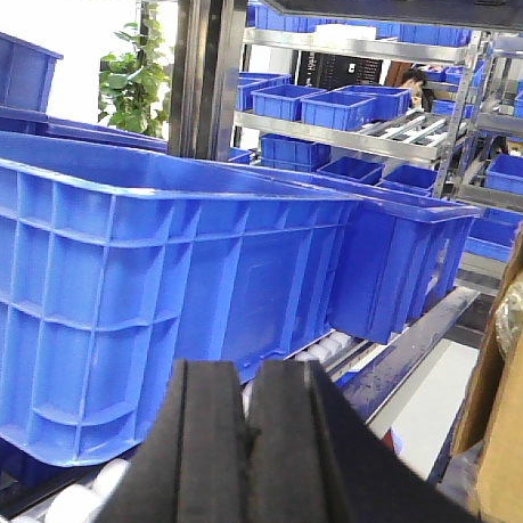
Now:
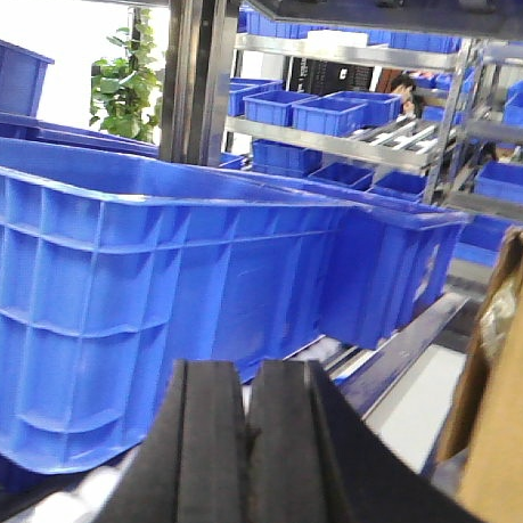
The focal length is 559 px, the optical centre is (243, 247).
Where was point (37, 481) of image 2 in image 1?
[52, 473]
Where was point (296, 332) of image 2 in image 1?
[307, 325]
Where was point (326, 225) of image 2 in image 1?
[336, 218]
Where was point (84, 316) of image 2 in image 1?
[97, 309]
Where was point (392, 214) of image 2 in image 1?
[402, 208]
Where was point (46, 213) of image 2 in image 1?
[57, 207]
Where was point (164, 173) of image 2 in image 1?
[174, 167]
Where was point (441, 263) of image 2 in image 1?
[453, 257]
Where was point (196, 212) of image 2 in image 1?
[206, 206]
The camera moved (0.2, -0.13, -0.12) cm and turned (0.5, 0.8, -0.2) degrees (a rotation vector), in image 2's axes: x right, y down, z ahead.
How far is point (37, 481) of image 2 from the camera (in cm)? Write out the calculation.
In image 1: (52, 473)
Lens distortion: small
With the camera's turn undone = (52, 473) rotated by (-0.5, -0.8, 0.2) degrees = (42, 479)
Parallax in x = 42 - 37 = 5 px, too small to triangulate
Depth ≈ 36.4 cm
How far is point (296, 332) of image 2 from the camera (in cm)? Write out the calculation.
In image 1: (307, 325)
Lens distortion: small
With the camera's turn undone = (307, 325) rotated by (-0.5, -0.8, 0.2) degrees = (299, 330)
Parallax in x = 299 - 296 = 3 px, too small to triangulate
Depth ≈ 58.0 cm
